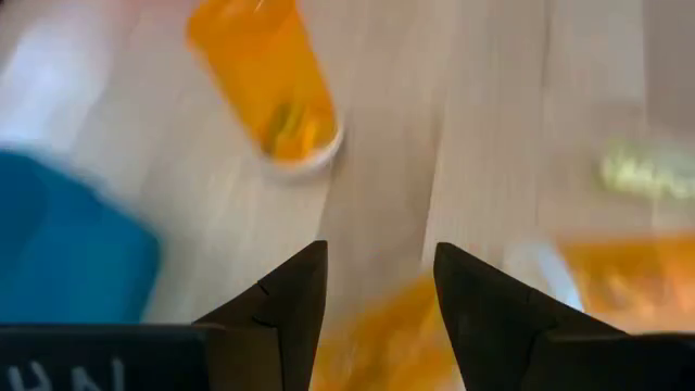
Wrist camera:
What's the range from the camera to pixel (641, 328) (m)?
Its depth is about 0.132 metres.

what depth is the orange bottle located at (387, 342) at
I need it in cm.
Depth: 13.9 centimetres.

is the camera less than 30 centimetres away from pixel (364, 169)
yes

